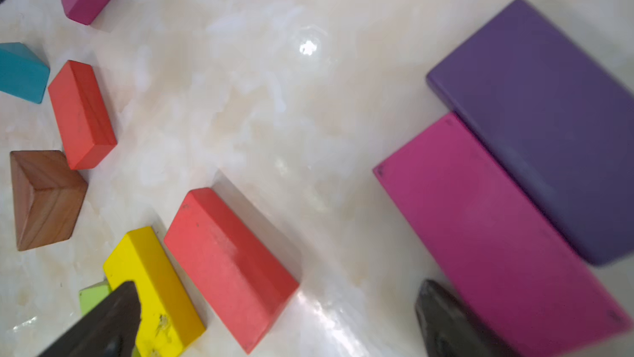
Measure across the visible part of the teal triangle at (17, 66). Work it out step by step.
Actual span ≈ 3.9 cm
Opposite edges: (8, 93), (25, 44)
Span in the image = √((25 − 8)² + (93 − 44)²) = 52 px
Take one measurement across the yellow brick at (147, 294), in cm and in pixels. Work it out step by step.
Actual span ≈ 5.9 cm
Opposite edges: (120, 242), (179, 355)
Span in the image = √((179 − 120)² + (355 − 242)²) = 127 px
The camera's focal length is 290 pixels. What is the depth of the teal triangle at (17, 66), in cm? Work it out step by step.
Depth = focal length × actual span / span in the image = 290 × 3.9 / 52 = 21.8 cm
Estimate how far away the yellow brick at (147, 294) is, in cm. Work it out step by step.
Depth = focal length × actual span / span in the image = 290 × 5.9 / 127 = 13.5 cm
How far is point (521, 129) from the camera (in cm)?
7.6
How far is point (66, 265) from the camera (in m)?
0.201
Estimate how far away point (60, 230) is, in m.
0.189
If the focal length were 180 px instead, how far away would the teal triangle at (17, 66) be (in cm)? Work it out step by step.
Depth = focal length × actual span / span in the image = 180 × 3.9 / 52 = 13.5 cm
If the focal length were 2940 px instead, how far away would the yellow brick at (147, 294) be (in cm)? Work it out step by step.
Depth = focal length × actual span / span in the image = 2940 × 5.9 / 127 = 136.6 cm
